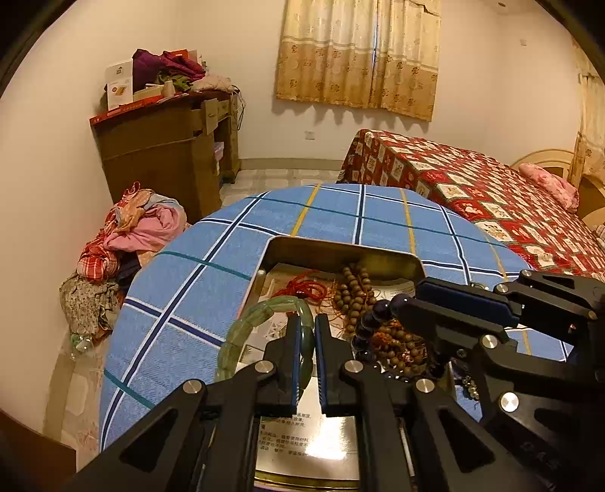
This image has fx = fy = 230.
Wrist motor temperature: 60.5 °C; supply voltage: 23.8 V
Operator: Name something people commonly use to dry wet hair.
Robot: A towel or a hair dryer
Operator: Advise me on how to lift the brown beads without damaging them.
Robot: Grip the strand lightly and raise it slowly so the string isn't strained or snagged.
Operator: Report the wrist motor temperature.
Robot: 60.5 °C
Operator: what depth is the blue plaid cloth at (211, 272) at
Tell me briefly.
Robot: 225 mm, roughly.
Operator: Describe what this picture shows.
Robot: A black gripper reaches over a table with a blue plaid cover in a bedroom with a bed, patterned curtains, a brown desk and a pile of clothes.
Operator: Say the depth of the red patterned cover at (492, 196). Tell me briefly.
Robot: Approximately 510 mm.
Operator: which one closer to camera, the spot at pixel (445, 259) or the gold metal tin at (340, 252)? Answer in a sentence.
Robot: The gold metal tin at (340, 252) is closer to the camera.
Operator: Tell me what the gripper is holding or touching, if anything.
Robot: The gripper's jaws appear to be closed around one side of a pale green ring-shaped bangle.
